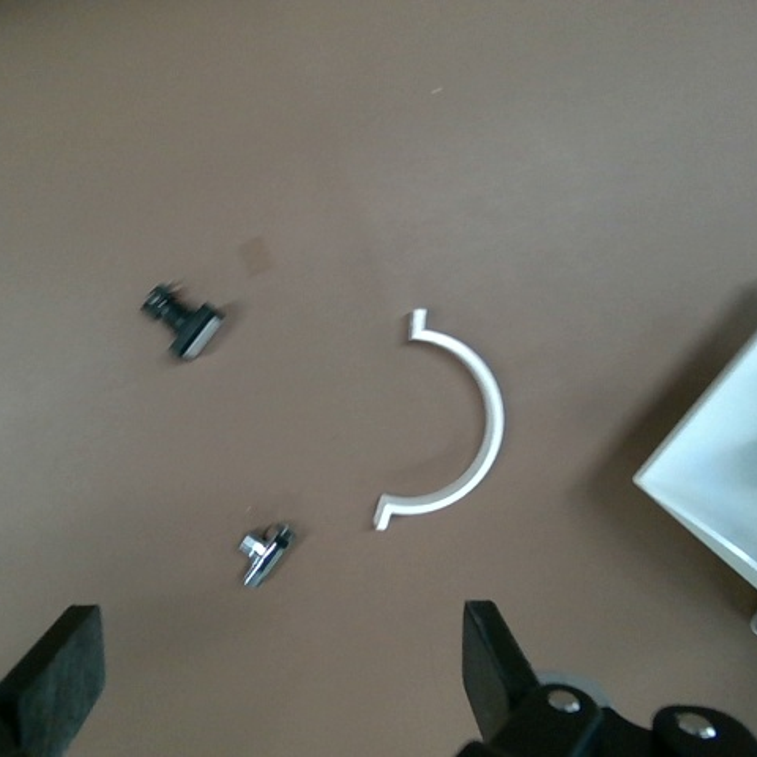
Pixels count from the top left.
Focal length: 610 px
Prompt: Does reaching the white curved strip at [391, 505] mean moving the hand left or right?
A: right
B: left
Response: A

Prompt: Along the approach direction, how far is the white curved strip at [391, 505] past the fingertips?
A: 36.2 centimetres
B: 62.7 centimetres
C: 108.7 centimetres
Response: A

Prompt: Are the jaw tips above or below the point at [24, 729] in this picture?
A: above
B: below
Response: A

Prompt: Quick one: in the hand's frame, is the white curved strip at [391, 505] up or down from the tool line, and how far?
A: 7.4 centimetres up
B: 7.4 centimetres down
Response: B

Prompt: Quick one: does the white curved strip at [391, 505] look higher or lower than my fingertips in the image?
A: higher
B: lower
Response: A

